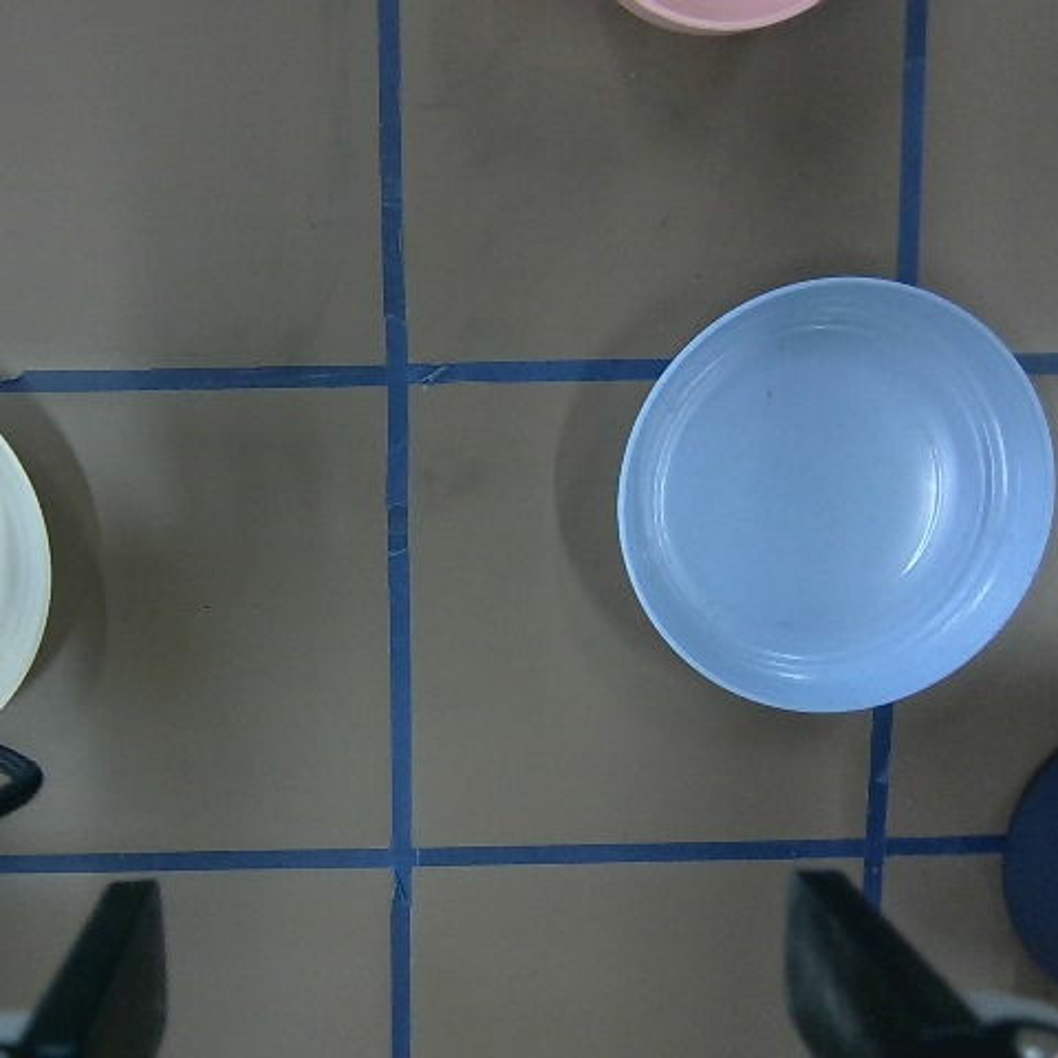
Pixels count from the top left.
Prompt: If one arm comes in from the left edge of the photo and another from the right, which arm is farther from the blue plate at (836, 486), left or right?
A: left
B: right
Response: A

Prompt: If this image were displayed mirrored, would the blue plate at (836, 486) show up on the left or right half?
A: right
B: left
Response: B

